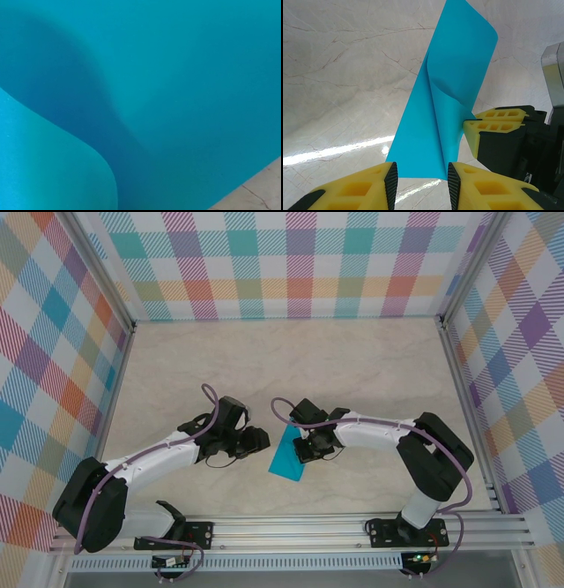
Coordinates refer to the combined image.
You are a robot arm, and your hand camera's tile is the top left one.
- Report the point-to-point distance between the spot at pixel (5,24) and the sheet @ (173,58). I need it in centimeters.
- 5.5 centimetres
- Measure the spot at pixel (201,45) to the spot at pixel (120,81), straight line. I need it in centimeters.
- 2.5 centimetres
- How far apart are the spot at pixel (240,73) and the spot at pixel (270,105) in real space, point to point, in centimeters?
- 1.2 centimetres
- For this image, determine the depth of the spot at pixel (120,81). I need it in centimeters.
- 8.9 centimetres
- Which lies at the greater depth: the spot at pixel (240,73) or the spot at pixel (0,183)?
- the spot at pixel (0,183)
